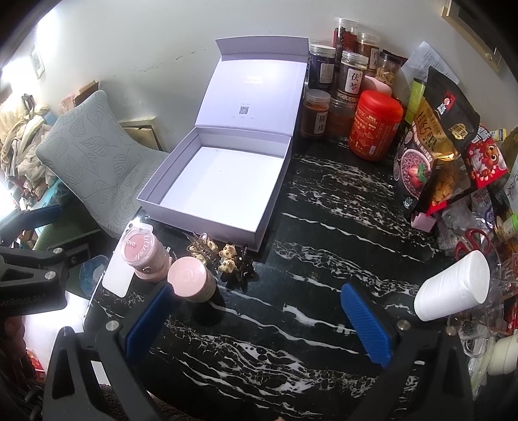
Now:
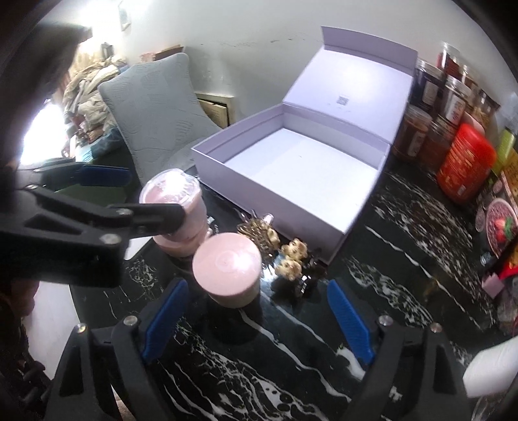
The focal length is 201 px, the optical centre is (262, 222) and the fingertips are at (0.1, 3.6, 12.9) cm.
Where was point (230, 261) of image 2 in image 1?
[188, 274]
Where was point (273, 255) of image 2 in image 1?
[217, 258]
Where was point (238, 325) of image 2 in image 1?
[211, 311]
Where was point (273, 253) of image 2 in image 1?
[216, 257]
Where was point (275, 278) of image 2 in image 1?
[221, 274]
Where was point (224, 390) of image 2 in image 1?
[220, 358]
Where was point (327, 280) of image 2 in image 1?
[260, 262]
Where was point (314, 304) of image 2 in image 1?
[256, 282]
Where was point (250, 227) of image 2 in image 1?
[195, 245]
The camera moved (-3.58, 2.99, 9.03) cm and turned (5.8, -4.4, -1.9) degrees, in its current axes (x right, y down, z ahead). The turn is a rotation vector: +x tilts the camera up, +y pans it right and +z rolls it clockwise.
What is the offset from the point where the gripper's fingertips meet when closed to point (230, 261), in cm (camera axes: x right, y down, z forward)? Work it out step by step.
In image 1: (188, 274)
Lens distortion: too large to triangulate
Depth by eye ≈ 15.9 cm
Right of the camera = (x - centre x) × depth / focal length = (230 - 262) × 15.9 / 201 = -2.5 cm
Down from the camera = (y - centre y) × depth / focal length = (261 - 222) × 15.9 / 201 = 3.1 cm
From the fingertips = (right, down, depth) - fingertips = (-2.5, 3.1, 15.9) - (0.1, 3.6, 12.9) = (-2.6, -0.5, 3.0) cm
Is that point where the fingertips would close? no
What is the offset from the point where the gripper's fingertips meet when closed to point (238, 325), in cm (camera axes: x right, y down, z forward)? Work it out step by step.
In image 1: (211, 311)
Lens distortion: too large to triangulate
Depth by eye ≈ 18.4 cm
Right of the camera ≈ -2.4 cm
Down from the camera ≈ 10.4 cm
From the fingertips = (right, down, depth) - fingertips = (-2.4, 10.4, 18.4) - (0.1, 3.6, 12.9) = (-2.5, 6.8, 5.5) cm
Is that point where the fingertips would close? no
